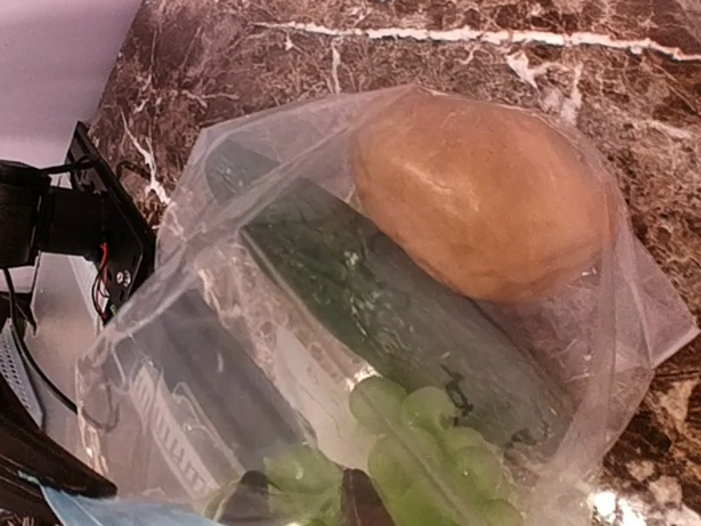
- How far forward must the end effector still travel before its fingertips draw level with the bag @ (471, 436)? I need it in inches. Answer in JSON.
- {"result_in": 1.8}
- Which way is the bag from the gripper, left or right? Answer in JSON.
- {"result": "right"}
